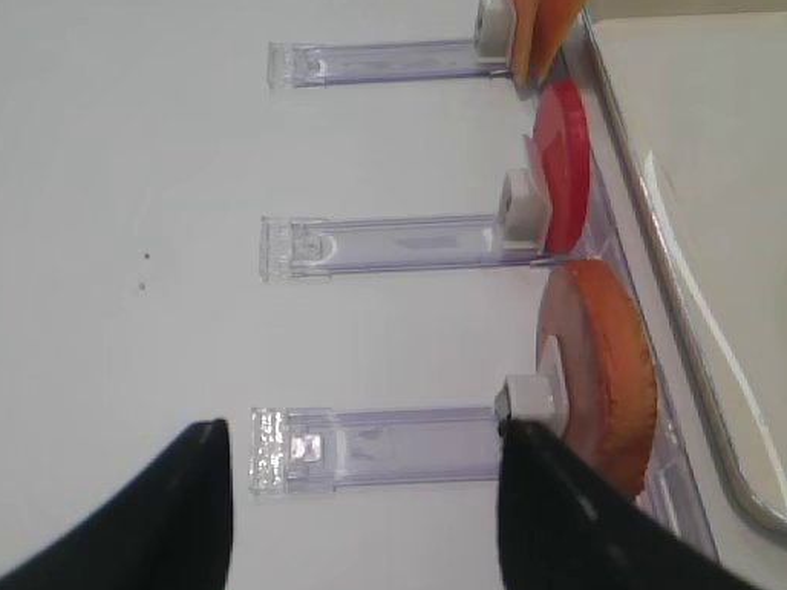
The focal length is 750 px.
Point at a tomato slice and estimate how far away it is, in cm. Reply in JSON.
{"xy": [561, 137], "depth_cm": 33.9}
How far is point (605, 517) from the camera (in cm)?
8.6
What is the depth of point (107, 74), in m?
0.488
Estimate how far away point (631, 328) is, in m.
0.250
